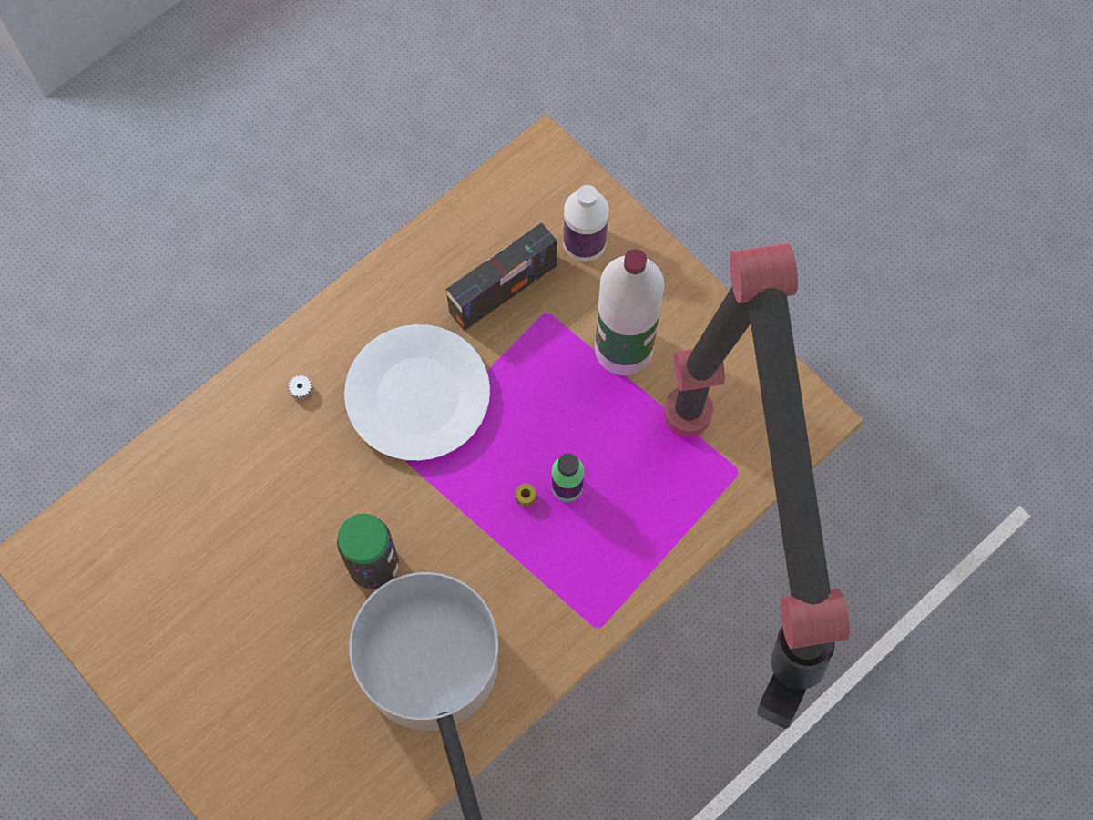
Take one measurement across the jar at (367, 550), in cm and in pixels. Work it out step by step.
Actual size ≈ 7.0 cm
Endpoints: (344, 561), (392, 539)
Size in the image = √((392 - 344)² + (561 - 539)²) = 53 px
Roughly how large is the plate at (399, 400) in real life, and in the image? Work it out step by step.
Actual size ≈ 21.4 cm
Endpoints: (352, 424), (481, 360)
Size in the image = √((481 - 352)² + (424 - 360)²) = 144 px
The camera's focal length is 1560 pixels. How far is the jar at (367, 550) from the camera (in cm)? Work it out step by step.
Depth = focal length · actual size / size in the image = 1560 · 7.0 / 53 = 206.0 cm
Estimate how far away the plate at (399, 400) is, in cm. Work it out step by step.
Depth = focal length · actual size / size in the image = 1560 · 21.4 / 144 = 231.8 cm
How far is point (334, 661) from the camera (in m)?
2.195
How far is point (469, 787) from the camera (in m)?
2.008
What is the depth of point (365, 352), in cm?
233.4
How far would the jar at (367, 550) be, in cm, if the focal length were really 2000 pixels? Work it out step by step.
Depth = focal length · actual size / size in the image = 2000 · 7.0 / 53 = 264.2 cm
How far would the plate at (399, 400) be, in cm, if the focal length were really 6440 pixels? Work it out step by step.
Depth = focal length · actual size / size in the image = 6440 · 21.4 / 144 = 957.1 cm
